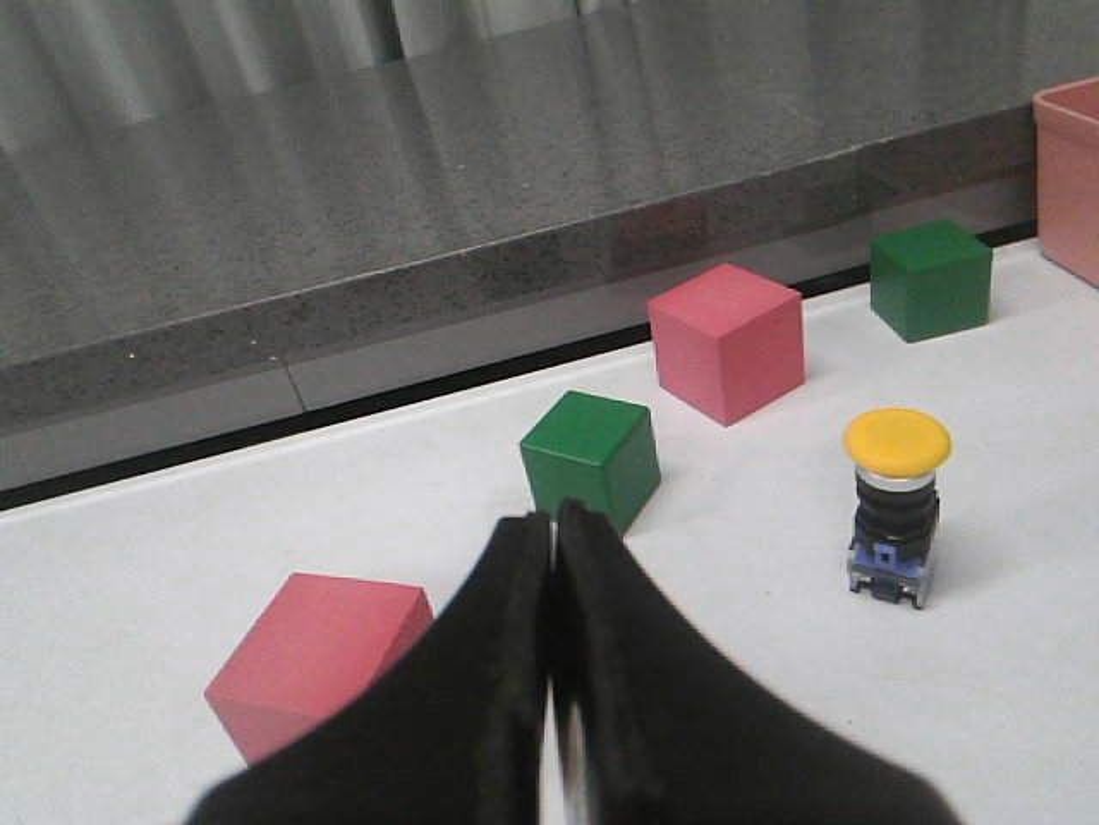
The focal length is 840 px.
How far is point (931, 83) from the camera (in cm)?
56.4
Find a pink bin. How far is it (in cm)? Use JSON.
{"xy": [1067, 110], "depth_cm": 47.4}
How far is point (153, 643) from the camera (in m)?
0.411
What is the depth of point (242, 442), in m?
0.545
